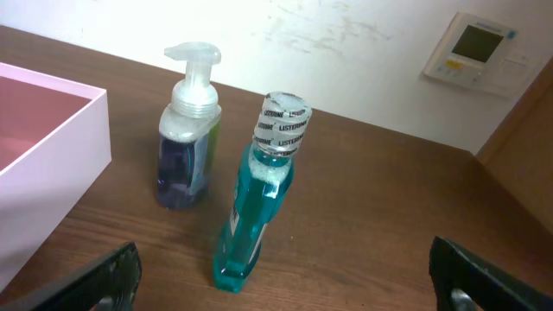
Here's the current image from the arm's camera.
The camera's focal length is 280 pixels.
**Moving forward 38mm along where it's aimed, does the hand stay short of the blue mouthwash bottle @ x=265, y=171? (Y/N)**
Y

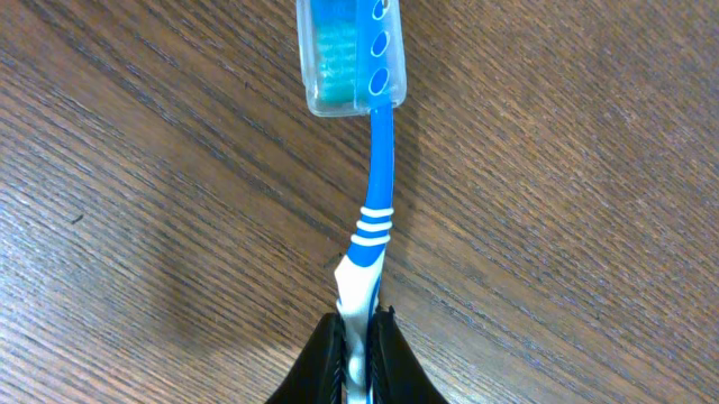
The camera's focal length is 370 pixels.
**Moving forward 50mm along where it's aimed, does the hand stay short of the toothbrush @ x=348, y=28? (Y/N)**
N

